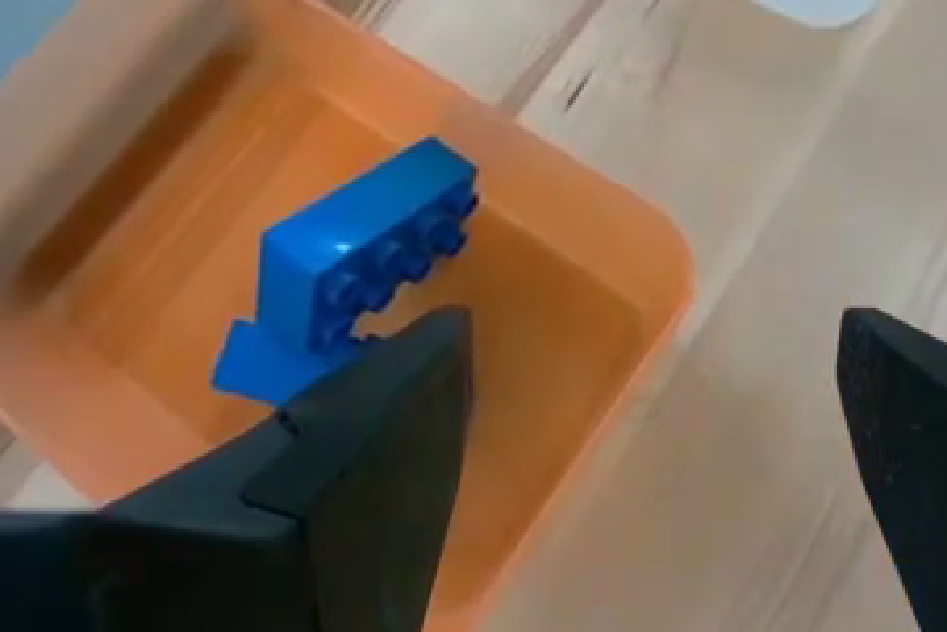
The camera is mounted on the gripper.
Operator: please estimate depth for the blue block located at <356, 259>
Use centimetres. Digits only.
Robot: 21
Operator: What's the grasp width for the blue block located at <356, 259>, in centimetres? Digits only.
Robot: 3
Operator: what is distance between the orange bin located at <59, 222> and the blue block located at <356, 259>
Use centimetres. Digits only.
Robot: 12
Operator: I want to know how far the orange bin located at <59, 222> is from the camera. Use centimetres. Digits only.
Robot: 27
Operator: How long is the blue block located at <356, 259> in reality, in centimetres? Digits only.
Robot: 7
